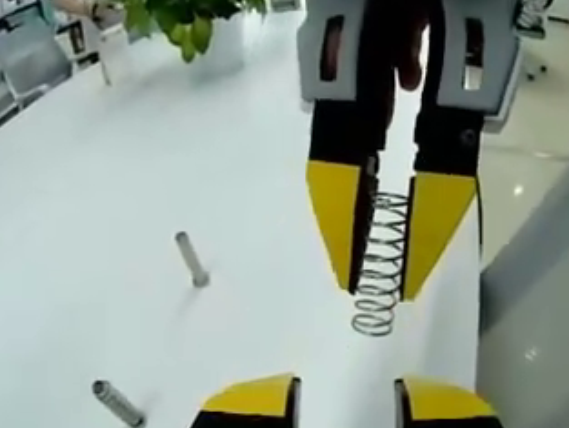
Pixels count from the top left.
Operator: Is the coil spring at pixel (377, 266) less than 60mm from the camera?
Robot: no
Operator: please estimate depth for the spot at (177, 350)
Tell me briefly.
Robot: 296mm from the camera.
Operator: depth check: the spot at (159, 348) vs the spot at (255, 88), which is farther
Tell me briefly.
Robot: The spot at (255, 88) is deeper.
